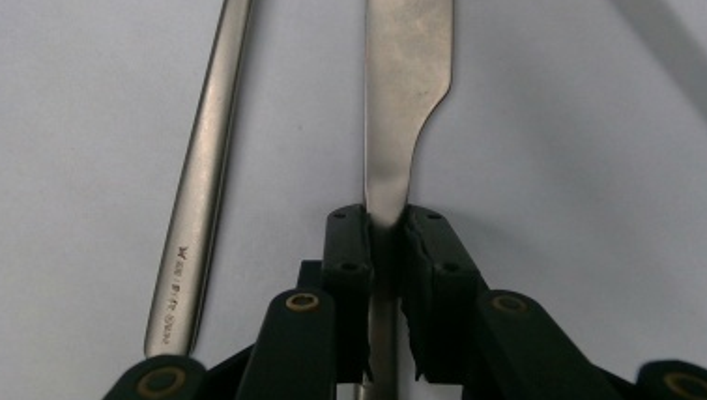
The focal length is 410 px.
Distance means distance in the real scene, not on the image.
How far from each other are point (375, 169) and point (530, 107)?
1.73 inches

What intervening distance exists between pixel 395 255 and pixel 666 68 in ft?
0.263

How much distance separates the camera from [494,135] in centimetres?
10.3

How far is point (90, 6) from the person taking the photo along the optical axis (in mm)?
98

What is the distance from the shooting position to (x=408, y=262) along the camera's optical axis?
0.084 meters

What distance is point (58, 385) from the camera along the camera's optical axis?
0.116 meters

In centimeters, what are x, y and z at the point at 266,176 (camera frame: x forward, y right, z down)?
(10.5, -2.3, -0.6)

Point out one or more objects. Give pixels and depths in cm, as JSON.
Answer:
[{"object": "fork handle", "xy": [206, 152], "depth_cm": 10.3}, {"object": "knife", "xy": [404, 75], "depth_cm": 8.3}]

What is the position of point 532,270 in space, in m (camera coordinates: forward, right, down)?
(0.108, 0.047, 0.019)

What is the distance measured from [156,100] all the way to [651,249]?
133 mm

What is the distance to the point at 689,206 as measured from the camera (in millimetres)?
105

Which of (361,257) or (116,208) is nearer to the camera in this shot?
(361,257)

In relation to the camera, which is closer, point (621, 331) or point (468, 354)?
point (468, 354)

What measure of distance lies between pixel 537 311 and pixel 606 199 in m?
0.055

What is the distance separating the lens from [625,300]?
0.109m

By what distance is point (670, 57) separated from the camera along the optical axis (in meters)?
0.100

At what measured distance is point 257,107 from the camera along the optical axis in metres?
0.102
